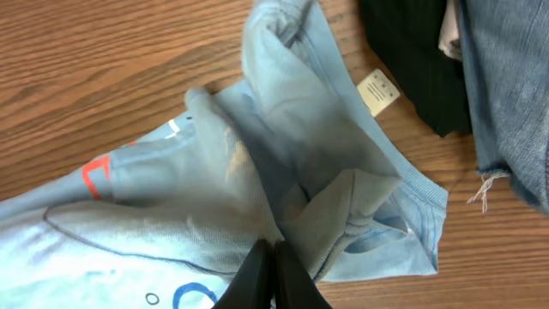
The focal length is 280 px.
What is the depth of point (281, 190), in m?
0.216
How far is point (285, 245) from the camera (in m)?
0.085
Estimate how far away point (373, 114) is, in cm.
20.8
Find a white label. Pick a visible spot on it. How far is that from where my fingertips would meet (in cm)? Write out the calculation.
Where the fingertips would meet: at (271, 255), depth ≈ 9.5 cm
White label: at (378, 90), depth ≈ 20.3 cm
Ahead = object depth − fingertip depth = 20.3 − 9.5 = 10.8 cm
Right of the fingertips ≈ 7.8 cm
Down from the fingertips ≈ -8.1 cm
Straight-line distance = √(ahead² + right² + down²) = √(10.8² + 7.8² + (-8.1)²) = 15.6 cm
